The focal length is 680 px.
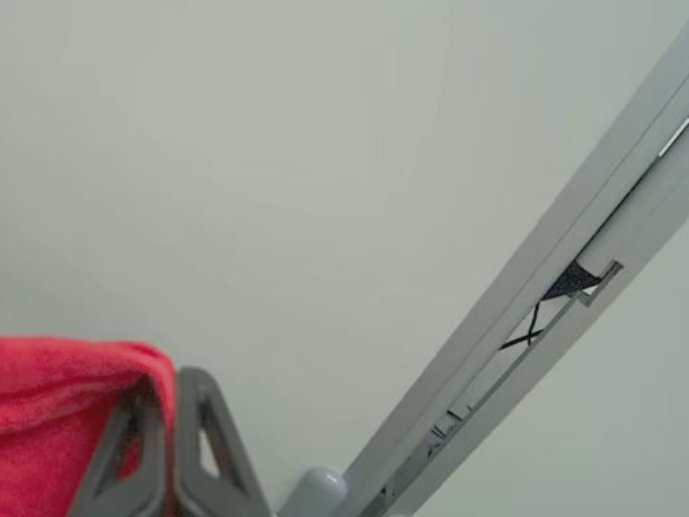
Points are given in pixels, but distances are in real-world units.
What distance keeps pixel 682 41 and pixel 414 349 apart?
0.821 ft

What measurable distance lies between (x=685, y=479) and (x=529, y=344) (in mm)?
133

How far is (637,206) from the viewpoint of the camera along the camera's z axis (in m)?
0.497

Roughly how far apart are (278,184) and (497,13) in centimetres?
18.2

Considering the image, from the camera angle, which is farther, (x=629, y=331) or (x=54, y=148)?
(x=54, y=148)

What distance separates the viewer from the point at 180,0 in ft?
1.742

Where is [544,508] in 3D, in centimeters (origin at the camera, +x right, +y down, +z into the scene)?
(14.8, 18.9, 54.6)

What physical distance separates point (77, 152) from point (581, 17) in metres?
0.389

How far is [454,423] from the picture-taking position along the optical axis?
0.556 m

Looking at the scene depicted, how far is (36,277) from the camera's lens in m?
0.611

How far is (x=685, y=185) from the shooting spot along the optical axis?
487mm

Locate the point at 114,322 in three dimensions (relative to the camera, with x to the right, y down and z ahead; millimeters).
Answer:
(-210, 58, 598)

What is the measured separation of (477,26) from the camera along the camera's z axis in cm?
49.0

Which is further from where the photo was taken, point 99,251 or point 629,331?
point 99,251

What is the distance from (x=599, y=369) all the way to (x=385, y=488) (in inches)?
7.39

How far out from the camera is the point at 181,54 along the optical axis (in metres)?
0.539

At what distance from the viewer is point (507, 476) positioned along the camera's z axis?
0.551 metres

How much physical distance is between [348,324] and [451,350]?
0.077m

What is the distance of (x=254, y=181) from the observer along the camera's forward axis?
0.544m

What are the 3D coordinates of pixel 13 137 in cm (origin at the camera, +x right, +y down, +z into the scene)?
(-30.4, -11.7, 59.0)
